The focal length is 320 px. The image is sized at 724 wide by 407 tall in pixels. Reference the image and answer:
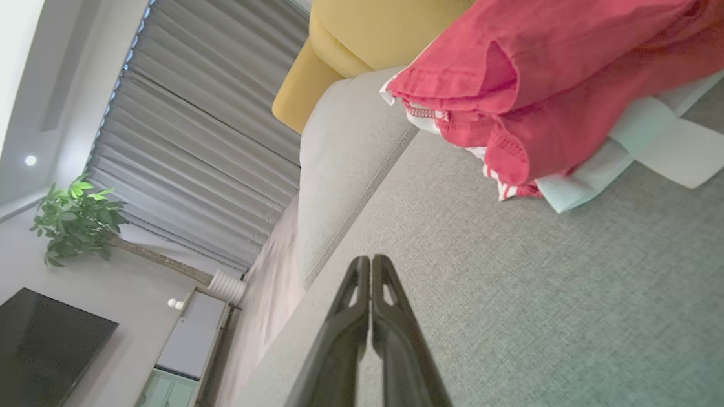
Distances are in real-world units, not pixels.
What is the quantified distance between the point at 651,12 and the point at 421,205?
0.631 feet

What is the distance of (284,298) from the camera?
76.98 inches

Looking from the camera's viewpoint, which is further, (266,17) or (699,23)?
(266,17)

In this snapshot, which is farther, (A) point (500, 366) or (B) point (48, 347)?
(B) point (48, 347)

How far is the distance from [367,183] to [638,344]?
0.516 meters

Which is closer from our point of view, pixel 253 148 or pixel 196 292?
pixel 196 292

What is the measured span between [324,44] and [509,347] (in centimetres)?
183.5

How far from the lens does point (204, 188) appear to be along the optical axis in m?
3.686

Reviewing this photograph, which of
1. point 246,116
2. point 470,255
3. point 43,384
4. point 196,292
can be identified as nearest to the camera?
point 470,255

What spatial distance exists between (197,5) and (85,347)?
3057mm

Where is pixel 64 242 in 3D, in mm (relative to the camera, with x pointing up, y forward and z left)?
(-333, 2701, 2574)

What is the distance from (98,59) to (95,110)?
1.574ft

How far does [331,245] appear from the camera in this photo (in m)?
0.631

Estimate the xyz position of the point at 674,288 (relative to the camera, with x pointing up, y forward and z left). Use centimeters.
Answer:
(-3.1, 11.1, -11.8)

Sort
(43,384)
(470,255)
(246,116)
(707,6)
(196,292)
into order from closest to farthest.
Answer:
(707,6)
(470,255)
(43,384)
(196,292)
(246,116)

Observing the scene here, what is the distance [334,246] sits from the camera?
0.629 m

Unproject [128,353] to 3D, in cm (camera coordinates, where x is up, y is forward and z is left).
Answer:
(-115.4, 234.2, 181.4)

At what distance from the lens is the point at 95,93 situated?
10.489ft

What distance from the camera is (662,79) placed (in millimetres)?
133

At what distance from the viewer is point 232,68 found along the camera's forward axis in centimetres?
334.3

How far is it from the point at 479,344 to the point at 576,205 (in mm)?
88

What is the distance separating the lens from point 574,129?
13.6cm

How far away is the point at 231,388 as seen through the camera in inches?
76.76
